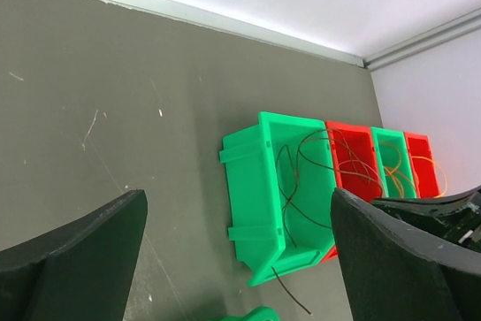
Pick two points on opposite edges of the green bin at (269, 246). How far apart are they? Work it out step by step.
Real size ≈ 18.6 cm
Edge pixels: (271, 113), (289, 272)
Apparent size = √((289 - 271)² + (272 - 113)²) = 160 px
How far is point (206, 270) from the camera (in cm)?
37.0
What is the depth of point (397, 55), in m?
0.742
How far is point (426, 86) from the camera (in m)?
0.719
